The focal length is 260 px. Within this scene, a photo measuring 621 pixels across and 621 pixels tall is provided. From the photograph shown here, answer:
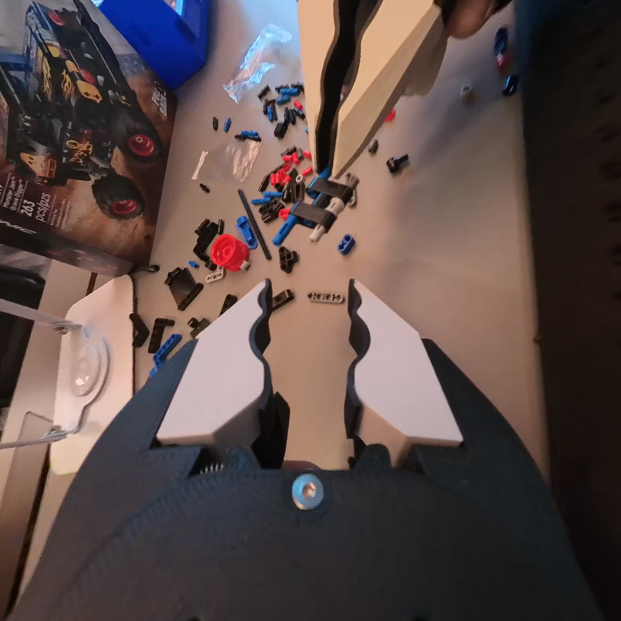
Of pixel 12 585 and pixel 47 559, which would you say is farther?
pixel 12 585

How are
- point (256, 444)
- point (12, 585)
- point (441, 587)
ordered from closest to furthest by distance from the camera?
point (441, 587) → point (256, 444) → point (12, 585)

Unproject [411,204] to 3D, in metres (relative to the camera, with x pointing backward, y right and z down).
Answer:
(-0.190, 0.074, -0.077)

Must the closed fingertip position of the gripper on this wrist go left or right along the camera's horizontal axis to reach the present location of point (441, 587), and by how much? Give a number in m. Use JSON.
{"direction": "right", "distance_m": 0.019}

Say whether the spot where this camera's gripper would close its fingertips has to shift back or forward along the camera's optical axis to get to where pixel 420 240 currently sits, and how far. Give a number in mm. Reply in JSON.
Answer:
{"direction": "forward", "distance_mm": 30}

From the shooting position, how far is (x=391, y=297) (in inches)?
7.24

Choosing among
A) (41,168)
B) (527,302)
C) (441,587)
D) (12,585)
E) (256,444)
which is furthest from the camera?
(12,585)

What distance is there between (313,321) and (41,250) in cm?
30.2

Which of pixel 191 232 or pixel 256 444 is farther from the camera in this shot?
pixel 191 232

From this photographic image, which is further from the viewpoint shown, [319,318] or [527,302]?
[319,318]

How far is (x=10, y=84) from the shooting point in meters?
0.219

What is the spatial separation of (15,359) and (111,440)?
147.3cm

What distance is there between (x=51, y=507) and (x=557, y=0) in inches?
25.38

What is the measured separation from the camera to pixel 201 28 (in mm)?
363

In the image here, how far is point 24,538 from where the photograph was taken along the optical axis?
32.9cm

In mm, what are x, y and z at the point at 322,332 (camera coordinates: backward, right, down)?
(-202, 9, 17)

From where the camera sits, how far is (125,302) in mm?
328

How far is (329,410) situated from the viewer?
18.7 centimetres

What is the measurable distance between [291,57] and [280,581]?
397mm

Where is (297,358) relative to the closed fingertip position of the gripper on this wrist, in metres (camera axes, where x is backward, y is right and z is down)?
(-0.056, -0.010, 0.054)

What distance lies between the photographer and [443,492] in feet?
0.160

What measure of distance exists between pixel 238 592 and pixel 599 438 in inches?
6.10

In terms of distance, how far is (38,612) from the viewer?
39mm

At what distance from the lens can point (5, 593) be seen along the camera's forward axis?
1.054 ft

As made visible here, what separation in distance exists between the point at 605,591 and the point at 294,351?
18.6 cm

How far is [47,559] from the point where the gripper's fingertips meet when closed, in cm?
13.0

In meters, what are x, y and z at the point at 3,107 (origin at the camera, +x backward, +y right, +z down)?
(-0.215, -0.254, -0.168)
